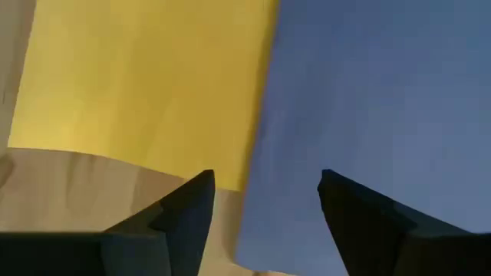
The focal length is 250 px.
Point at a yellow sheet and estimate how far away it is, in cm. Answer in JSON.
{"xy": [142, 83], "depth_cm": 14.5}
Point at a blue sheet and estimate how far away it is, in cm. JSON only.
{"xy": [376, 114], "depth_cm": 14.7}
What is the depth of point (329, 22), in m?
0.140
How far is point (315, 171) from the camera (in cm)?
15.3
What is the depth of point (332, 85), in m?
0.145
